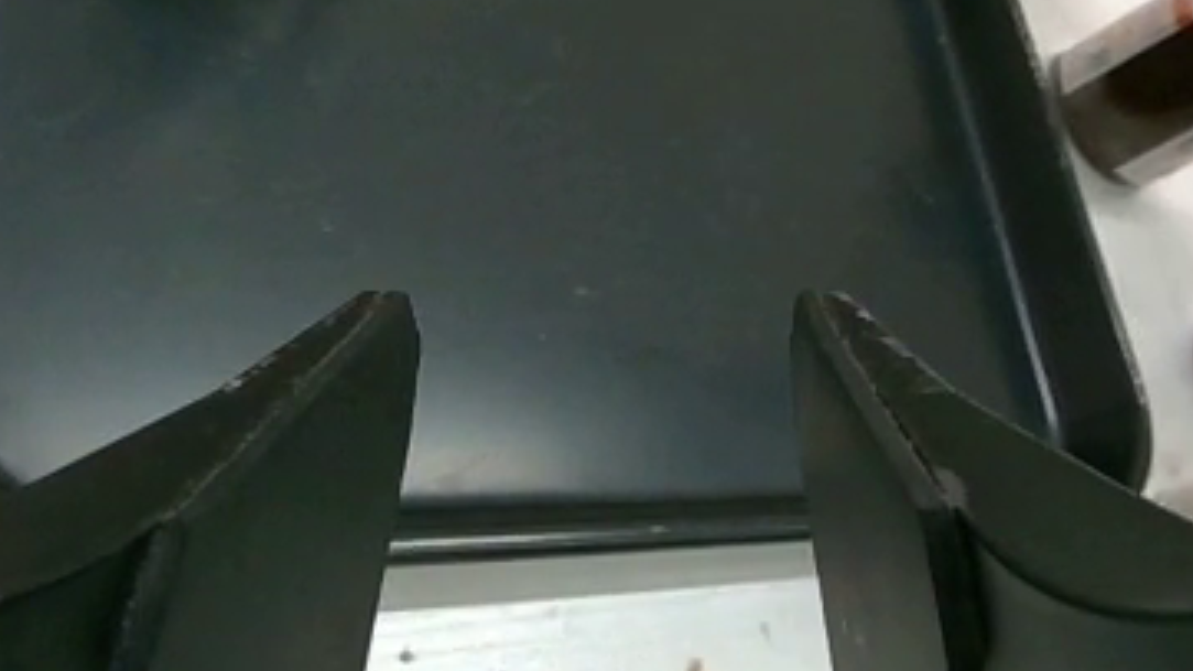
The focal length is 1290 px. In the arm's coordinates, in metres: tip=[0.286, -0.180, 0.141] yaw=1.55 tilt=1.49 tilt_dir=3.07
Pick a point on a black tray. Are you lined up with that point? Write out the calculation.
Black tray: at (689, 61)
Where the gripper would land if lowered vertically: (204, 583)
Gap right in the picture: about 0.109 m
Gap up in the picture: about 0.168 m
Picture right, in the arm's axes = (cos(yaw), sin(yaw)) = (cos(1.55), sin(1.55)) = (0.021, 1.000)
Picture up, in the arm's axes = (-sin(yaw), cos(yaw)) = (-1.000, 0.021)
Move = gap right * picture right + gap up * picture up = 0.109 * (0.021, 1.000) + 0.168 * (-1.000, 0.021) = (-0.166, 0.113) m
Target = tip + move = (0.286, -0.180) + (-0.166, 0.113) = (0.120, -0.067) m
Length of the move = sqrt((-0.166)^2 + 0.113^2) = 0.201 m
Lined up (within 0.02 m)? 0.201 >= 0.02, so no
